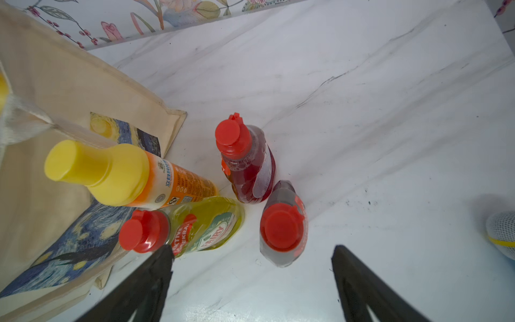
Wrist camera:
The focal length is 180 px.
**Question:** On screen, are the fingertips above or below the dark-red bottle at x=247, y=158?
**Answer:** In the photo, the fingertips are below the dark-red bottle at x=247, y=158.

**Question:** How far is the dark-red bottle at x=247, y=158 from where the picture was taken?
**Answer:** It's about 16 centimetres away.

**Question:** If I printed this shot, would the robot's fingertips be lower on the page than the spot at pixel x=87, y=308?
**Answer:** No.

